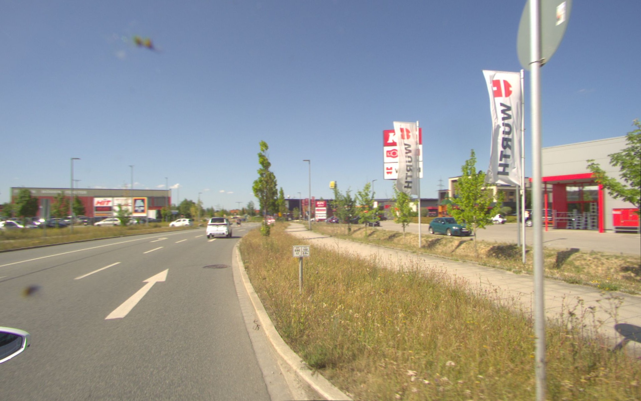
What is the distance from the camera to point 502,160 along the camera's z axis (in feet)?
37.6

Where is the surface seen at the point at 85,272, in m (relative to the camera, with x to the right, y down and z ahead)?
(-6.16, 1.67, 8.59)

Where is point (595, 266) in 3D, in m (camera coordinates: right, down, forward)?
(10.65, 2.24, 12.73)

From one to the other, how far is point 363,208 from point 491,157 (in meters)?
18.9

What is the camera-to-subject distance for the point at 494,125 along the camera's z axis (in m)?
11.3

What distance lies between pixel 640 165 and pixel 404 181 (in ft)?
34.1

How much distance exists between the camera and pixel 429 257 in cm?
1016

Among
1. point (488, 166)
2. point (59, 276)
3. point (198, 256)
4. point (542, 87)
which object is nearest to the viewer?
point (542, 87)

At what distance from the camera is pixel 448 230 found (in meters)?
25.1

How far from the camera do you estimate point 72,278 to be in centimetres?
776

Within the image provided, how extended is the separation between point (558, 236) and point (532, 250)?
8203 mm

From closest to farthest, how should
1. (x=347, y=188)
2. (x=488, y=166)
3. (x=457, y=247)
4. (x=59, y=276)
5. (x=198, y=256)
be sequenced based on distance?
(x=59, y=276), (x=488, y=166), (x=198, y=256), (x=457, y=247), (x=347, y=188)

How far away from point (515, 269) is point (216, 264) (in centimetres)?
815

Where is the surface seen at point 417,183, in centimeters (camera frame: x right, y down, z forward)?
(542, -125, 1840)

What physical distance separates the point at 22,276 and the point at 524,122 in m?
15.8

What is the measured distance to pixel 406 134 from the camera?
717 inches

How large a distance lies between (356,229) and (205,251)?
32925 mm

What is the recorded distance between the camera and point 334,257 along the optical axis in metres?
8.43

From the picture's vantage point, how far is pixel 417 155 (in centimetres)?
1839

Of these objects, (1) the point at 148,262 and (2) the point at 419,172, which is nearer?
(1) the point at 148,262

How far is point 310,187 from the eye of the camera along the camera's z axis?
34810 millimetres

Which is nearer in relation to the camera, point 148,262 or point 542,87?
point 542,87

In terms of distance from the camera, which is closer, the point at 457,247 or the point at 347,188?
the point at 457,247
